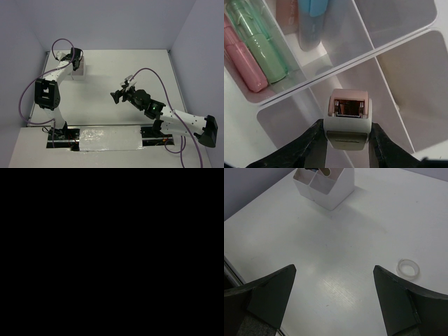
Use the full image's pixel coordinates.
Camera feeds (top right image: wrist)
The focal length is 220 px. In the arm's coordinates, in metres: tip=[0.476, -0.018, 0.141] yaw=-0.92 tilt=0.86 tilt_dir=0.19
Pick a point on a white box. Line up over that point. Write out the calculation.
White box: at (401, 37)
Spot straight below the gripper: (305, 104)
Error right in the image ≈ 0.041 m
Error up in the image ≈ 0.062 m
Image right, in the arm's axes = (cos(yaw), sin(yaw)) = (cos(-0.92), sin(-0.92)) = (0.606, -0.796)
Image up, in the arm's axes = (-sin(yaw), cos(yaw)) = (0.796, 0.606)
Move = error right · image right + error up · image up = 0.041 · (0.606, -0.796) + 0.062 · (0.796, 0.606) = (0.074, 0.005) m
Target = tip + move = (0.476, -0.018) + (0.074, 0.005) = (0.550, -0.013) m
Length of the move = √(0.074² + 0.005²) = 0.074 m
Already lined up (within 0.02 m)? 0.074 ≥ 0.02, so no
